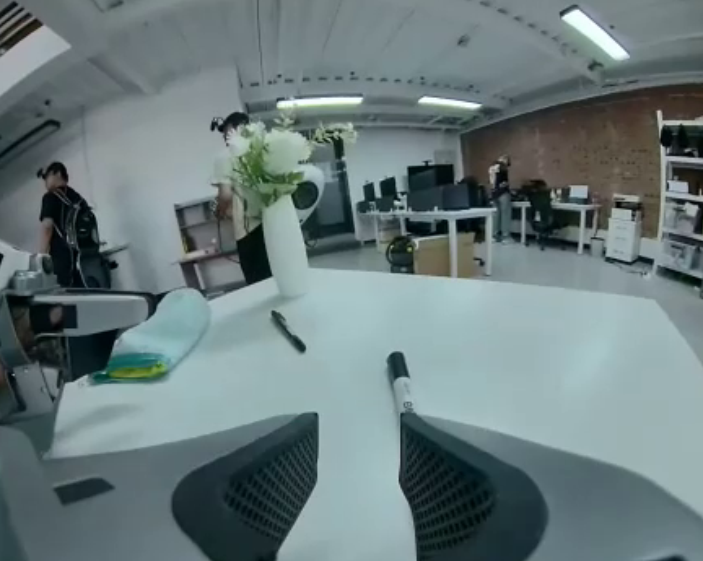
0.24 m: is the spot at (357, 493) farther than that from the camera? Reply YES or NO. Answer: NO
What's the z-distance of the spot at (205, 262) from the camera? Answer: 2.57 m
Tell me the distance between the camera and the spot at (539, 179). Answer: 3.40 m
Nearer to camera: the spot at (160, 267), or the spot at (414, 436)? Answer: the spot at (414, 436)
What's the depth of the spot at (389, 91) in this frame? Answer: 3.45 m
